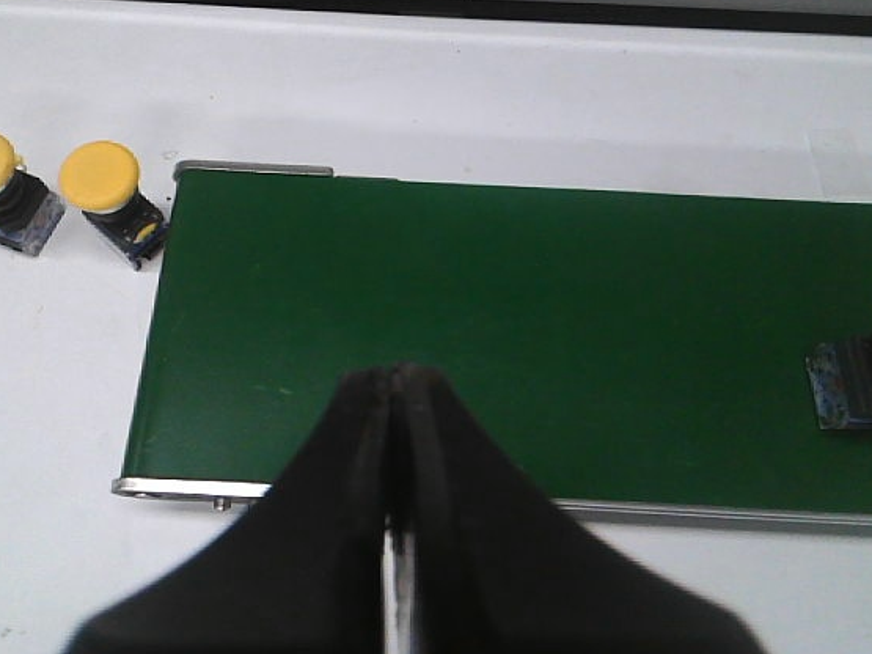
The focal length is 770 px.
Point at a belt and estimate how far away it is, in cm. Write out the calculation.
Pixel: (511, 341)
Endpoints: (151, 330), (853, 368)
Apparent span = sqrt((853 - 151)^2 + (368 - 330)^2) = 703 px
Actual span: about 30.4 cm
Depth = focal length * actual span / apparent span = 770 * 30.4 / 703 = 33.3 cm
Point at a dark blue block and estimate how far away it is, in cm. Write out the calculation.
Pixel: (849, 381)
Endpoints: (846, 338), (846, 429)
Apparent span = 429 - 338 = 91 px
Actual span: about 3.8 cm
Depth = focal length * actual span / apparent span = 770 * 3.8 / 91 = 32.2 cm
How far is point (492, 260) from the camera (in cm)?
36.4
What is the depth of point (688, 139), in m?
0.476
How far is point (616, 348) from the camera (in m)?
0.347
